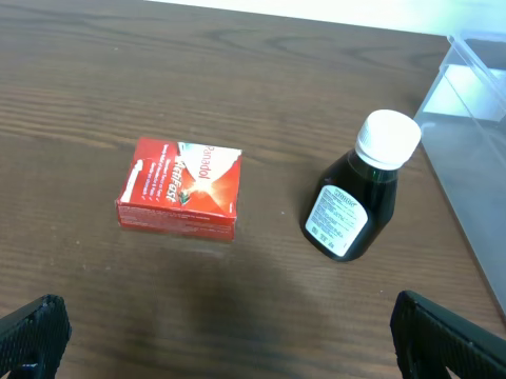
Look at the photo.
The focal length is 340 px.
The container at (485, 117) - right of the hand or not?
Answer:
Yes
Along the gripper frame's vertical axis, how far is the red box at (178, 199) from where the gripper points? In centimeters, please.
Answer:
down 4.0
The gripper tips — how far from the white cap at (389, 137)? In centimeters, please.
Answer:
14.0
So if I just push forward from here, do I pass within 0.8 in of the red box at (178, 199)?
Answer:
No
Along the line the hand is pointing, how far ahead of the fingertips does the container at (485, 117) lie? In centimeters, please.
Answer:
21.0
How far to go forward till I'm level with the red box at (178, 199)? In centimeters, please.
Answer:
14.4
